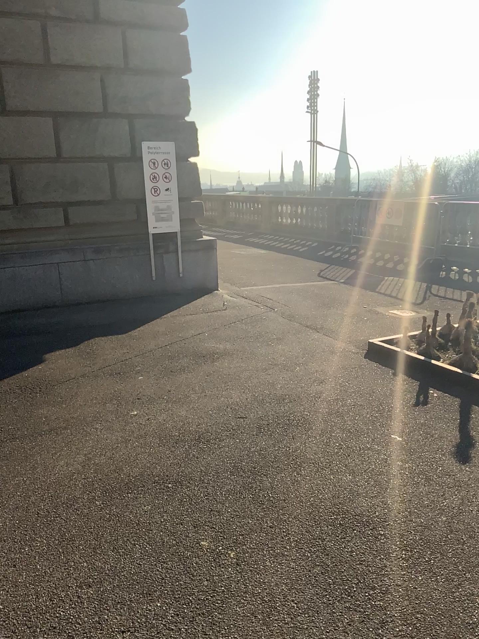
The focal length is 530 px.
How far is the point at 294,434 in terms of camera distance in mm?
3244

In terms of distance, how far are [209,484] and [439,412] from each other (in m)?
1.73

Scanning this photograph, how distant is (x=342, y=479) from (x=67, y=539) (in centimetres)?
135

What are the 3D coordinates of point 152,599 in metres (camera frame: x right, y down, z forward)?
(-0.32, 1.05, 1.95)

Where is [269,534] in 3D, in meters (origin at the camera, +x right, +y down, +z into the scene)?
(0.13, 0.96, 2.31)

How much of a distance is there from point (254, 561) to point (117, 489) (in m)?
0.86

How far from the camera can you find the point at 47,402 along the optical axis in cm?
372

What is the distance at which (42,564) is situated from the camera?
2.14 m

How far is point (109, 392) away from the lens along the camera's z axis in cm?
389

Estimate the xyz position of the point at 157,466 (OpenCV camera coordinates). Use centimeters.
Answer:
(-44, 84, 288)

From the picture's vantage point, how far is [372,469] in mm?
2820

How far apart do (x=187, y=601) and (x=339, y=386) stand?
2.38 m

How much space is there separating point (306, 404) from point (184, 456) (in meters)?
1.08

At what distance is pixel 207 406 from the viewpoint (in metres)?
3.66

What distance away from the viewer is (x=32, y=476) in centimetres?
280

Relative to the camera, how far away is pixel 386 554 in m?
2.16

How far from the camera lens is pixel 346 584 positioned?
6.59ft

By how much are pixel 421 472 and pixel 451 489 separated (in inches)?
7.9
